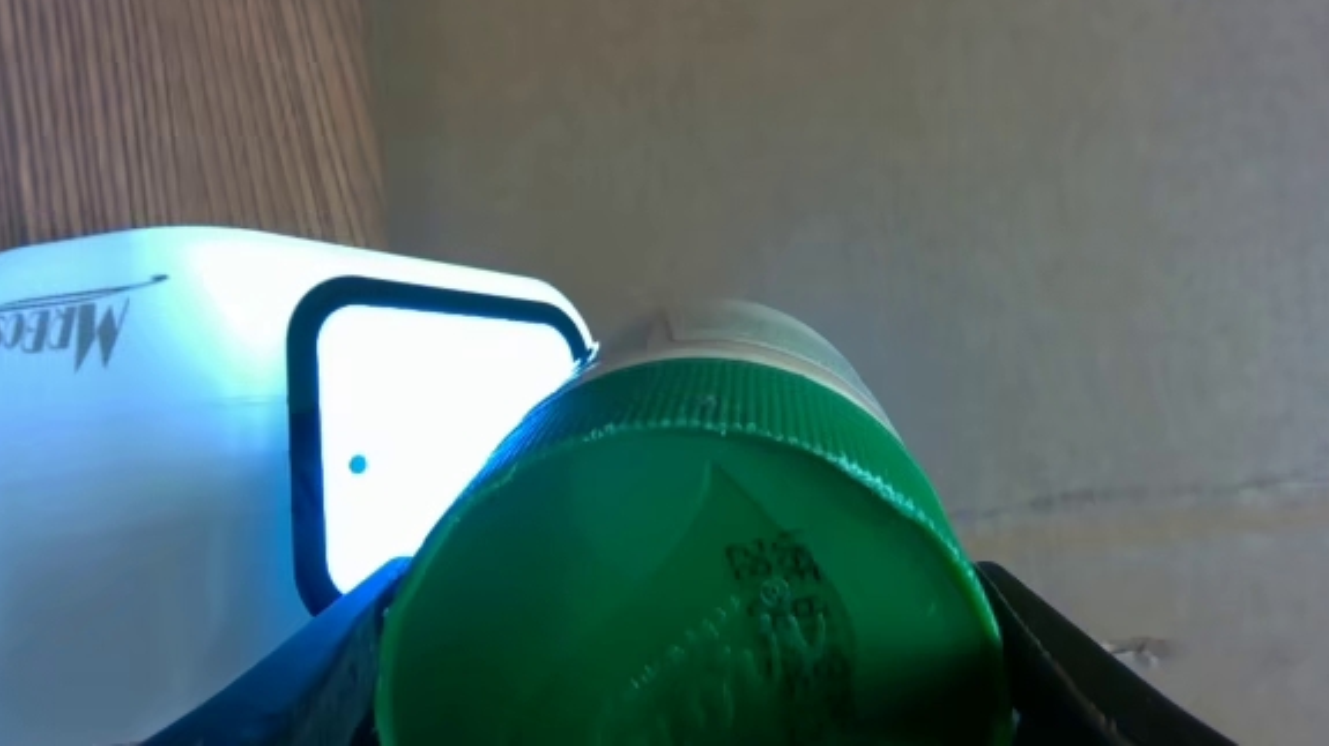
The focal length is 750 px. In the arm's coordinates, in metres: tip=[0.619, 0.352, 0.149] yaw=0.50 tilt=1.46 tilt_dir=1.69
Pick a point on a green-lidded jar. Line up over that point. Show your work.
Green-lidded jar: at (692, 583)
Spot straight below the gripper: (81, 674)
Error right in the picture ≈ -0.025 m, after correcting for the viewing angle (in raw pixels, the point is right of the landing spot)
Error up in the picture ≈ -0.009 m, after correcting for the viewing angle (in raw pixels, the point is above the landing spot)
Picture right, in the arm's axes = (cos(yaw), sin(yaw)) = (cos(0.50), sin(0.50)) = (0.878, 0.479)
Picture up, in the arm's axes = (-sin(yaw), cos(yaw)) = (-0.479, 0.878)
Move = error right × picture right + error up × picture up = -0.025 × (0.878, 0.479) + (-0.009) × (-0.479, 0.878) = (-0.018, -0.020) m
Target = tip + move = (0.619, 0.352) + (-0.018, -0.020) = (0.601, 0.332) m
Distance to move = √((-0.018)² + (-0.020)²) = 0.027 m
Lined up before moving (within 0.02 m)? 0.027 ≥ 0.02, so no
